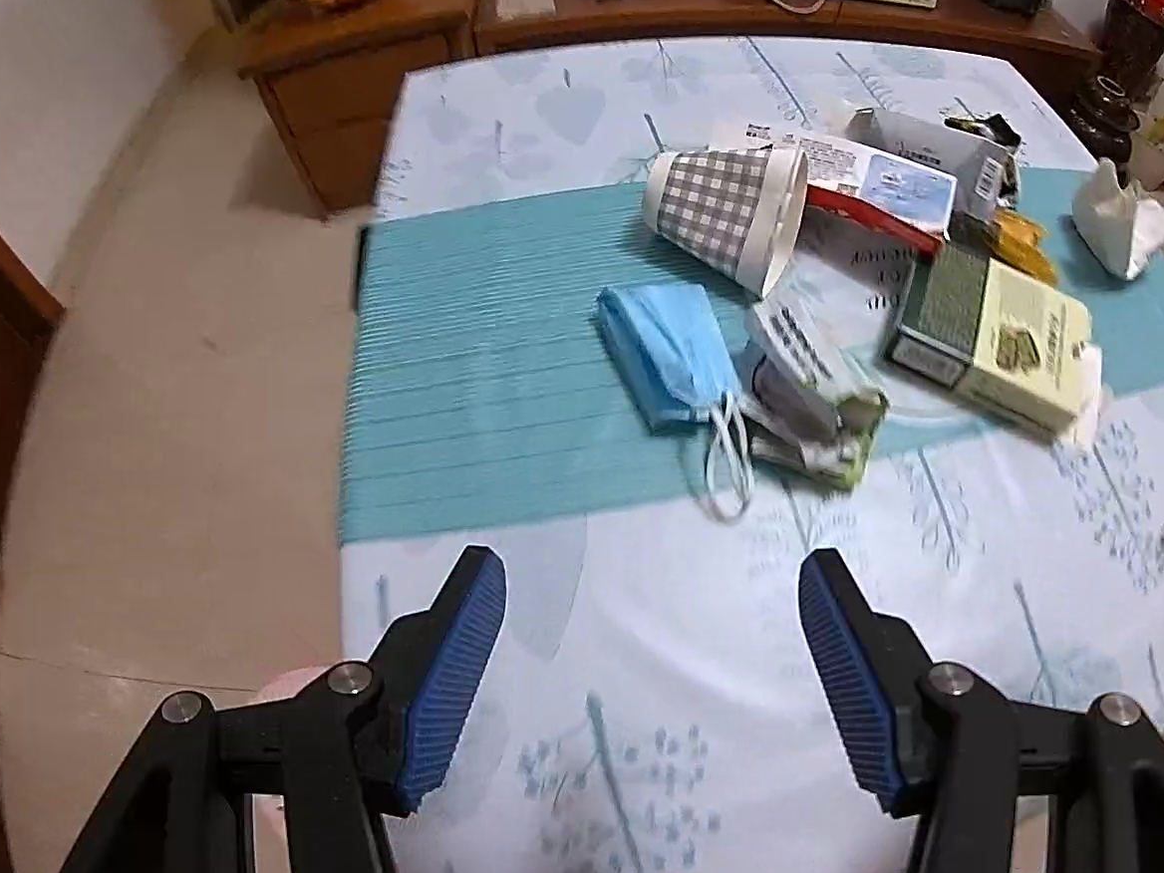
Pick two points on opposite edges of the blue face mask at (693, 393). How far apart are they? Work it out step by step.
True size ≈ 5.1 cm
Opposite edges: (642, 413), (736, 377)
Size in pixels = sqrt((736 - 642)^2 + (413 - 377)^2) = 101 px
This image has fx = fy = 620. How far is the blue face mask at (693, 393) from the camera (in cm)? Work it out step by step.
Depth = focal length * true size / size in pixels = 620 * 5.1 / 101 = 31.3 cm
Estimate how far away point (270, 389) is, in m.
1.118
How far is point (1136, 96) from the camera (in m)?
1.493
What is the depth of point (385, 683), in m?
0.074
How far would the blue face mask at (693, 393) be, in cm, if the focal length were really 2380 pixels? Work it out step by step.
Depth = focal length * true size / size in pixels = 2380 * 5.1 / 101 = 120.2 cm
